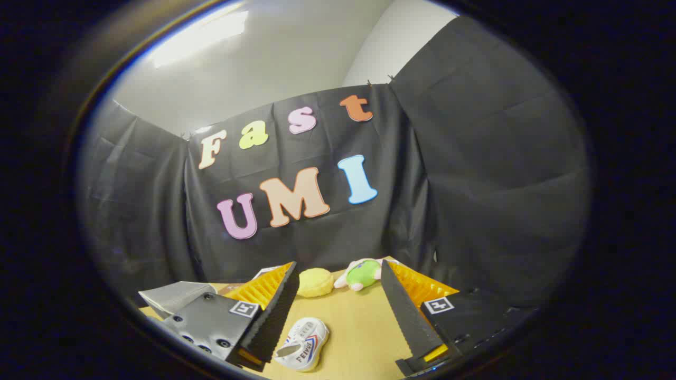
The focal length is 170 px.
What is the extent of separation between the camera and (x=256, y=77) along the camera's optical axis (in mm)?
1876

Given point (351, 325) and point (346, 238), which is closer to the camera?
point (351, 325)

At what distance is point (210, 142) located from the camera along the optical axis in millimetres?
1127

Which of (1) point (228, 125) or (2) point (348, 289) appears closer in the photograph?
(2) point (348, 289)

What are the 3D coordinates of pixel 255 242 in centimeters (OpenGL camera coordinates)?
(-58.3, -35.5, -103.5)

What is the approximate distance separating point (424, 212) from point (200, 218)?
161.9 cm

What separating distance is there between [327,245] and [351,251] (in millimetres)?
159

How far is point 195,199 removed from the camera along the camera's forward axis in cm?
102.1

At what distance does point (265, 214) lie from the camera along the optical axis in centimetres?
106.3

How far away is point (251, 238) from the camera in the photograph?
1038 mm

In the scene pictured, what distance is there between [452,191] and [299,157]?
0.997 m

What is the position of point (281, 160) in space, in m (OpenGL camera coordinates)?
(-0.417, 0.288, -1.115)

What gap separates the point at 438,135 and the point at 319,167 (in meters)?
0.805

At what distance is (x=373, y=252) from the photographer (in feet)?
3.200

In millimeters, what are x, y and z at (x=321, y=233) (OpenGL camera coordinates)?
(-124, -260, -1044)

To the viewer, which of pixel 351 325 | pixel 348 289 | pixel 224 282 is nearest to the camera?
pixel 351 325

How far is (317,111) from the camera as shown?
1.177m

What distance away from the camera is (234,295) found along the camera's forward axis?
7.9cm

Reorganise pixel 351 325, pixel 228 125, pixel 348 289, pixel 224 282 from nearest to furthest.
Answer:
pixel 351 325 → pixel 348 289 → pixel 224 282 → pixel 228 125

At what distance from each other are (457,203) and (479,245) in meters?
0.304

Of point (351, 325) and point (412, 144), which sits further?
point (412, 144)

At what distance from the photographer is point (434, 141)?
934 millimetres

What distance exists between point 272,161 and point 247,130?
0.429 metres
